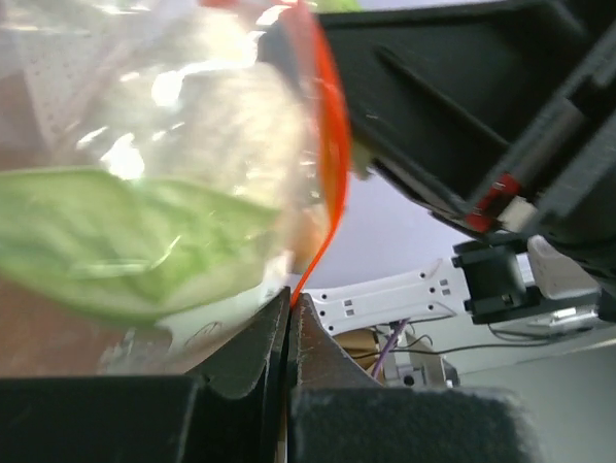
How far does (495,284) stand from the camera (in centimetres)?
41.6

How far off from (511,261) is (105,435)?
1.479ft

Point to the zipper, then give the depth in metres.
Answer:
(330, 170), 0.133 metres

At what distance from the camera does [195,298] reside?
0.114 metres

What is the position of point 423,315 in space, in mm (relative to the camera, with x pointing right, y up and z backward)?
(126, -90, -432)

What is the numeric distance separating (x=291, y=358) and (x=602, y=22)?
0.126 metres

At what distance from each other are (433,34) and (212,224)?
8.7cm

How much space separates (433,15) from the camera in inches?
4.57

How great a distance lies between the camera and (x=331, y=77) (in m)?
0.120

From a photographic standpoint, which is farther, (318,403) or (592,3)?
(592,3)

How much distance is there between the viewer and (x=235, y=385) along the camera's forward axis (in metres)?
0.069

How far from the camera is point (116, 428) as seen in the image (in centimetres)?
3.1

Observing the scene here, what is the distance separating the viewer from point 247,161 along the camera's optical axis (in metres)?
0.124

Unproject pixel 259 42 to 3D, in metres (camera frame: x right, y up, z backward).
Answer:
(-0.015, 0.059, -0.125)

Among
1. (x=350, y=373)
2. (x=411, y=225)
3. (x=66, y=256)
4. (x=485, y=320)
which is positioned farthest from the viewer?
(x=411, y=225)

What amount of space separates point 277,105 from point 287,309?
0.206 ft

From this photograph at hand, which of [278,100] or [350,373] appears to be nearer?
[350,373]

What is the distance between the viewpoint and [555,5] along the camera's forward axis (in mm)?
111
